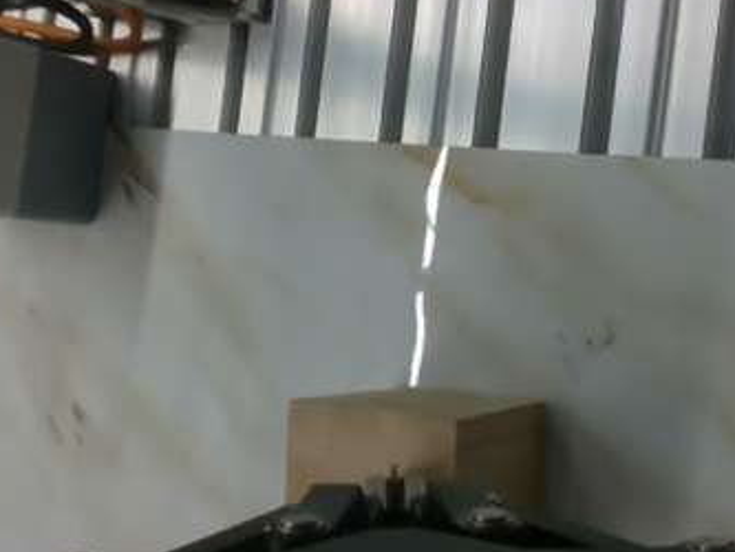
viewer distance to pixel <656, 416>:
302mm.
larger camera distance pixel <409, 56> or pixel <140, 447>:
Pixel <140, 447>.
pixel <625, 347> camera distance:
308mm.
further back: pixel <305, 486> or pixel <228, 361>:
Pixel <228, 361>.
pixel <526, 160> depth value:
329mm.
